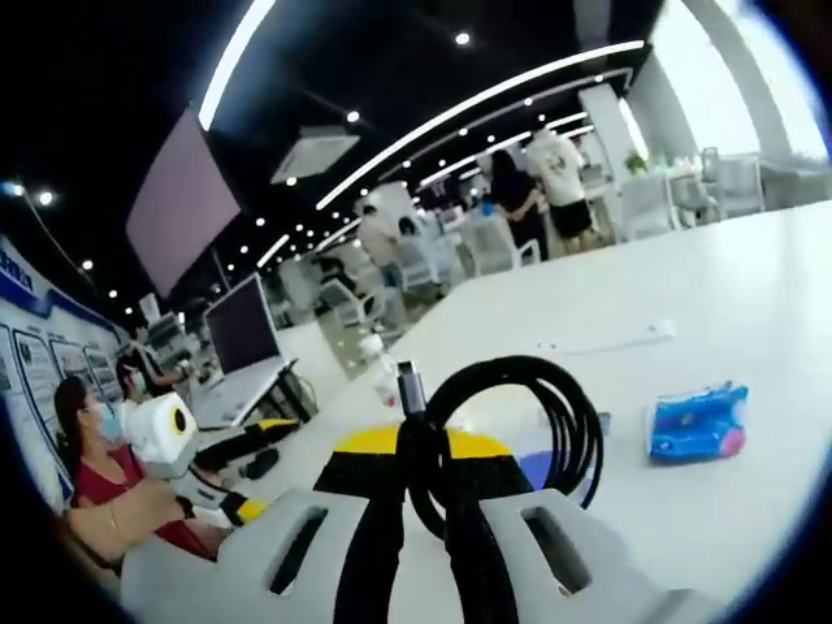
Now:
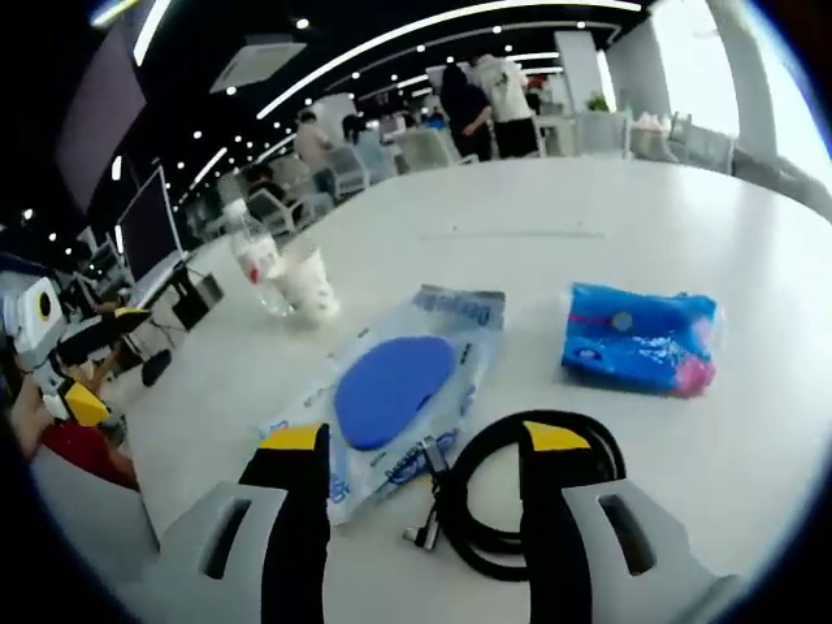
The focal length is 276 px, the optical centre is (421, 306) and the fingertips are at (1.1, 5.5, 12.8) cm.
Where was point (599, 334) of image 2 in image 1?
[673, 430]
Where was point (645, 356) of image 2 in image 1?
[701, 438]
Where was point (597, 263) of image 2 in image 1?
[670, 367]
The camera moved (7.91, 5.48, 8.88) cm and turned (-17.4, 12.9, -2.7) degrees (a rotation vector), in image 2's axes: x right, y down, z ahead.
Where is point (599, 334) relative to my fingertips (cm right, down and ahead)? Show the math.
In image 1: (673, 430)
Lens distortion: too large to triangulate
Estimated depth ≈ 17.1 cm
Right of the camera ≈ 13.1 cm
Down from the camera ≈ 2.1 cm
From the fingertips = (right, down, depth) − fingertips = (13.1, 2.1, 17.1) − (1.1, 5.5, 12.8) = (12.0, -3.4, 4.3) cm
Would closing now pinch that exact spot? no
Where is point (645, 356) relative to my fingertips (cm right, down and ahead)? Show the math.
In image 1: (701, 438)
Lens distortion: too large to triangulate
Estimated depth ≈ 14.5 cm
Right of the camera ≈ 15.8 cm
Down from the camera ≈ 3.6 cm
From the fingertips = (right, down, depth) − fingertips = (15.8, 3.6, 14.5) − (1.1, 5.5, 12.8) = (14.7, -1.9, 1.7) cm
Would closing now pinch that exact spot? no
